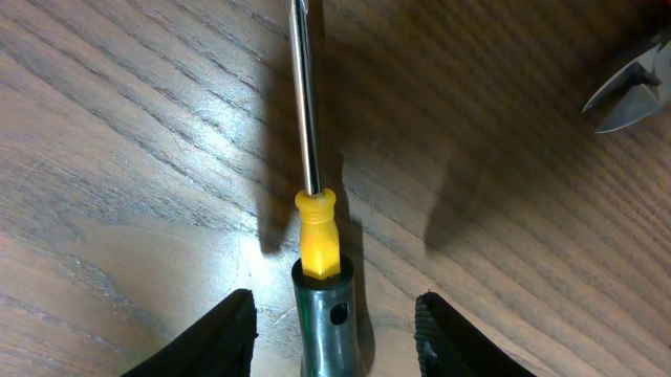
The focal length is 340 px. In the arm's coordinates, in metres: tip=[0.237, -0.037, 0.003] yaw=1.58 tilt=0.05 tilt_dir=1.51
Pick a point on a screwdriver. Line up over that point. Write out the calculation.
Screwdriver: at (322, 271)
Going straight down, the gripper lands at: (334, 309)
Error right in the image ≈ -0.003 m
Error up in the image ≈ 0.011 m
Image right, in the arm's axes = (cos(yaw), sin(yaw)) = (cos(1.58), sin(1.58)) = (-0.009, 1.000)
Image up, in the arm's axes = (-sin(yaw), cos(yaw)) = (-1.000, -0.009)
Move = error right × image right + error up × image up = -0.003 × (-0.009, 1.000) + 0.011 × (-1.000, -0.009) = (-0.011, -0.003) m
New position = tip + move = (0.237, -0.037) + (-0.011, -0.003) = (0.226, -0.040) m
Length of the move = √((-0.011)² + (-0.003)²) = 0.011 m
Already lined up (within 0.02 m)? 0.011 < 0.02, so yes
